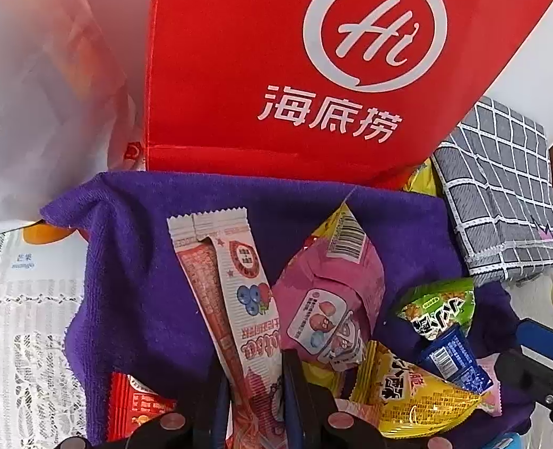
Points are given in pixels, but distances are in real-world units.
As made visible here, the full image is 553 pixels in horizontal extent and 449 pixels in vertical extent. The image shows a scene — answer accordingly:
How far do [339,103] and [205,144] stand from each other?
8.8cm

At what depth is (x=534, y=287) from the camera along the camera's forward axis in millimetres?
341

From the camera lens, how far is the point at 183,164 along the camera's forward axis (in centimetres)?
20.7

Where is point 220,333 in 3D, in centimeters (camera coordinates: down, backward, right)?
(3.1, -8.8, -1.6)

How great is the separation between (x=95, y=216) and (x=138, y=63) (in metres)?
0.14

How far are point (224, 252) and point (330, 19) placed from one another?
0.13 metres

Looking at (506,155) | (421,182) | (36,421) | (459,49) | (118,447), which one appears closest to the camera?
(118,447)

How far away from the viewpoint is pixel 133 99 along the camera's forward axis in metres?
0.25

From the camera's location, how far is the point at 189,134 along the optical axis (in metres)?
0.19

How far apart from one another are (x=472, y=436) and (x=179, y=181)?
0.27 metres

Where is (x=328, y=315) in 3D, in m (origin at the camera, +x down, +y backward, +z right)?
(0.039, -0.136, 0.023)

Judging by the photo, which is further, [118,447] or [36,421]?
[36,421]

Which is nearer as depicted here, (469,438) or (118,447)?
(118,447)

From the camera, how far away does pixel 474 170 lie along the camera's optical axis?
288 millimetres

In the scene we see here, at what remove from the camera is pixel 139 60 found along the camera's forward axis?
22.8cm

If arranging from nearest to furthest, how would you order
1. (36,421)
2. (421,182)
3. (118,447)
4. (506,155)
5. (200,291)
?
1. (118,447)
2. (200,291)
3. (36,421)
4. (421,182)
5. (506,155)

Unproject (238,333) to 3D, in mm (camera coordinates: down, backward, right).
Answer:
(32, -91, -11)

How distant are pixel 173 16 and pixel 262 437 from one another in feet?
0.57

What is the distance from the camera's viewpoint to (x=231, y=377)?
89mm

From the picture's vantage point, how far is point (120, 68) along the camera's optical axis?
7.58 inches

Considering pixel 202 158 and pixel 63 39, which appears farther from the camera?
pixel 202 158

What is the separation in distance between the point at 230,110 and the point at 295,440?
0.551ft

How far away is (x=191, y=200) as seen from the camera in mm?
205
